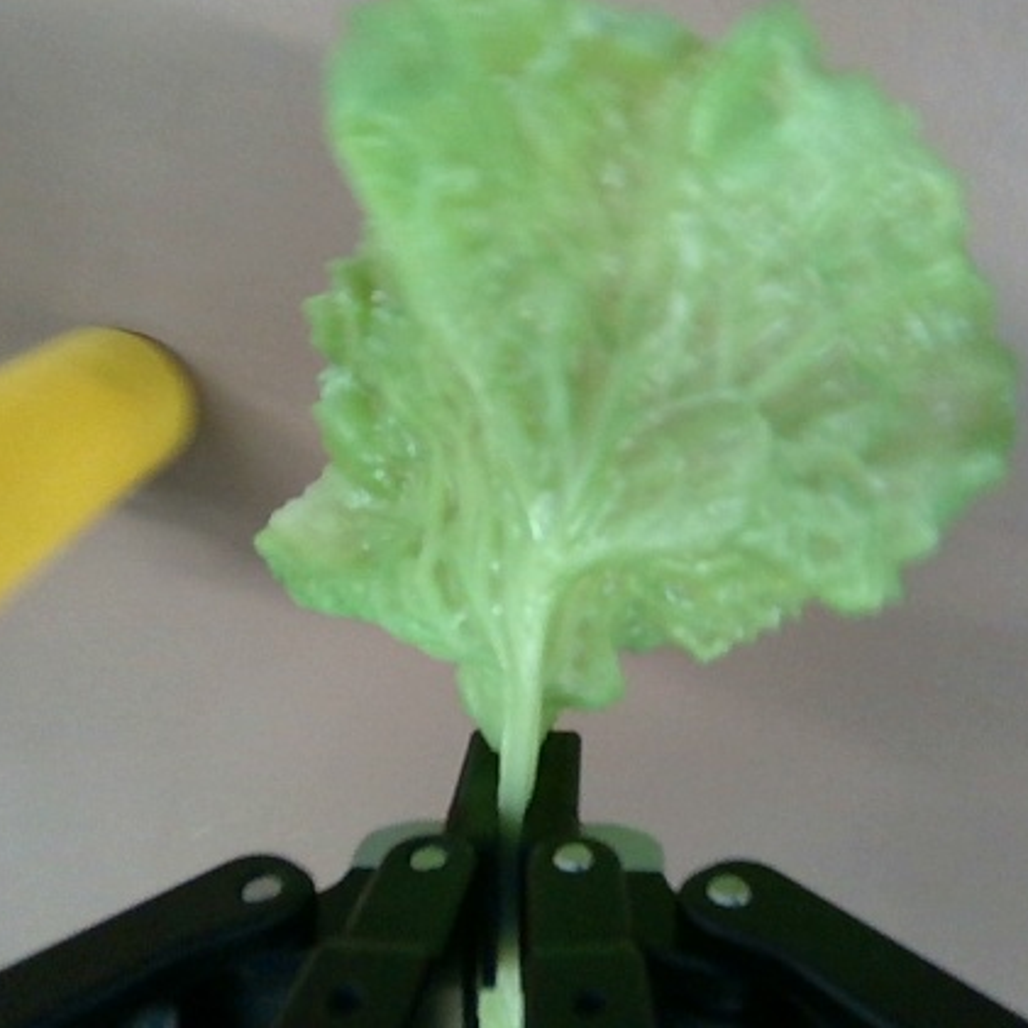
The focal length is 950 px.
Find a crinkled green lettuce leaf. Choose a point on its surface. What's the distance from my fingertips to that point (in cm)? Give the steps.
Where the fingertips would meet: at (530, 791), depth ≈ 16.4 cm
Crinkled green lettuce leaf: at (670, 379), depth ≈ 14.4 cm
Forward = object depth - fingertip depth = 14.4 - 16.4 = -2.0 cm
Right of the fingertips ≈ 2.3 cm
Down from the fingertips ≈ -7.0 cm
Distance = √(forward² + right² + down²) = √((-2.0)² + 2.3² + (-7.0)²) = 7.6 cm
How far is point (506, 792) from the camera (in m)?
0.138
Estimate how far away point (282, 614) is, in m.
0.302
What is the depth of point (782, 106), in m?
0.143
